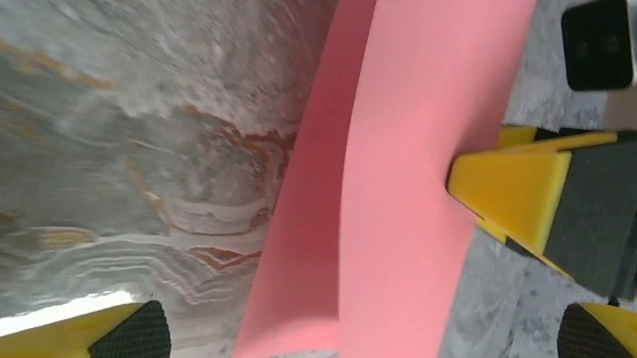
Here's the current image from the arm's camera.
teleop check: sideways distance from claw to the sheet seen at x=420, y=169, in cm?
right: 2.1 cm
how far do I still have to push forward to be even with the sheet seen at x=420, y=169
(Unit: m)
about 0.080 m
